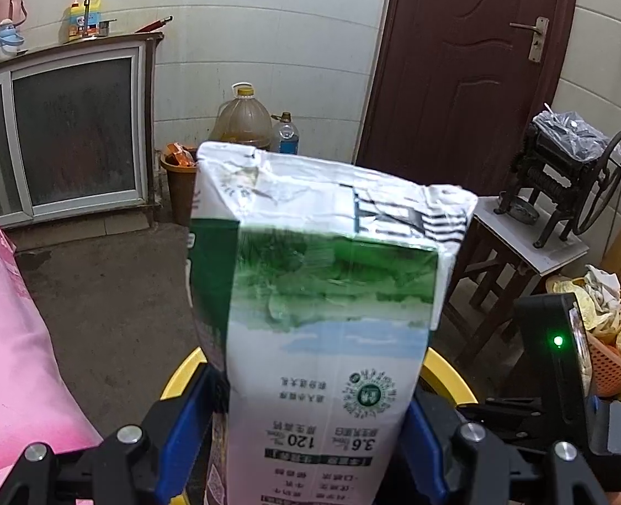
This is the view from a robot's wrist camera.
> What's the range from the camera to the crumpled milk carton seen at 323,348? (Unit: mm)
It's 87 mm away.
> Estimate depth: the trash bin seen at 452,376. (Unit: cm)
I'd say 27.8 cm.
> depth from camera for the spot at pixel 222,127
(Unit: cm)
Looks like 151.6 cm.
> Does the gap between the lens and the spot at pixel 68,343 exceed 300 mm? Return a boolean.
true
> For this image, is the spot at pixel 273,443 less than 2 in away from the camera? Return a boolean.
false
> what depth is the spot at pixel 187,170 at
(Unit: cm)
Looks like 112.2 cm.
